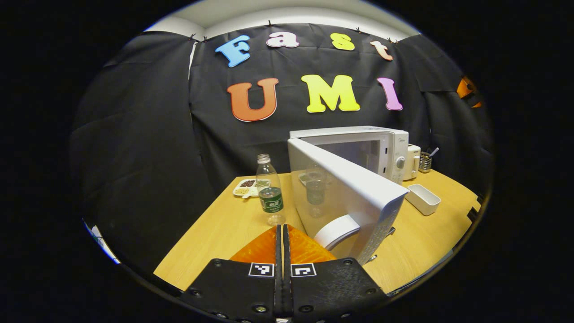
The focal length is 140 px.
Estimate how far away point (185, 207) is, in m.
0.629
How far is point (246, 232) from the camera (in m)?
0.329
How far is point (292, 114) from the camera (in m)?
0.755
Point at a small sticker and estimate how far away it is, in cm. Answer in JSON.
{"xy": [302, 269], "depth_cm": 6.1}
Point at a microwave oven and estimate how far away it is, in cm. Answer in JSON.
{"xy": [371, 146], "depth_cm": 42.3}
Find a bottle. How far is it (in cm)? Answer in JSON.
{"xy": [267, 184], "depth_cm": 32.5}
